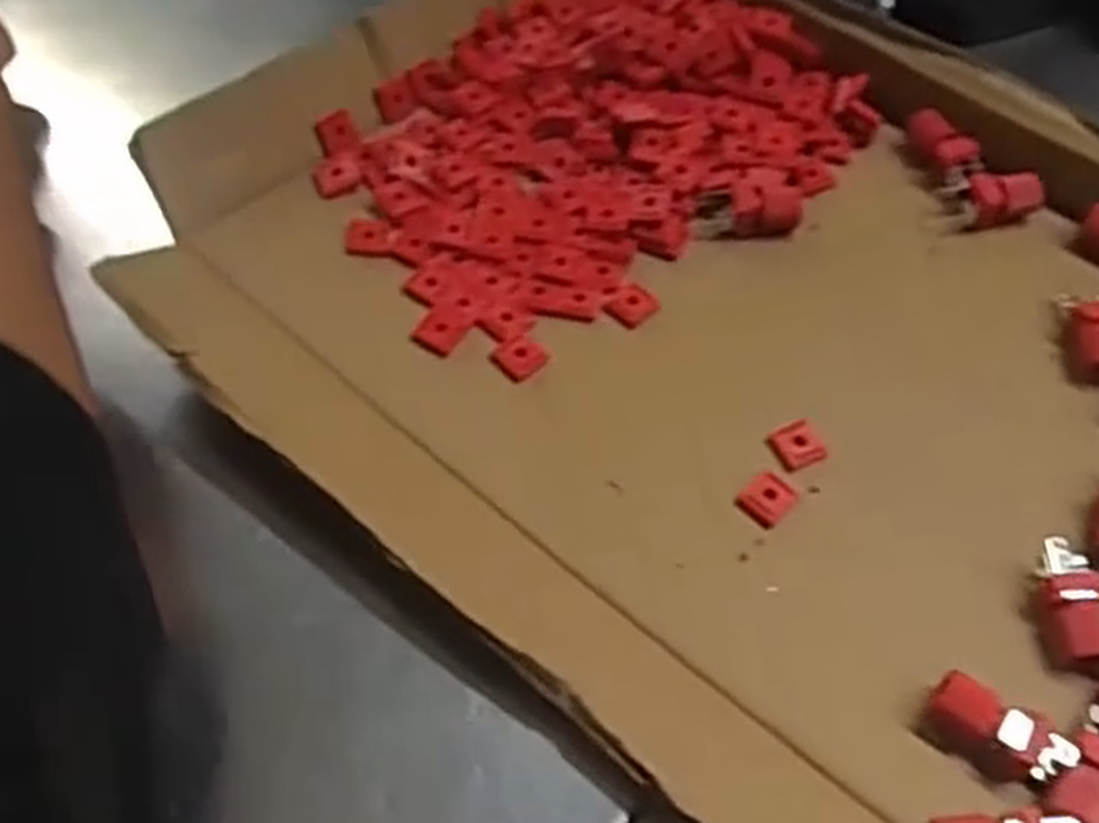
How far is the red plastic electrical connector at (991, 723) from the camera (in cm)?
27.7
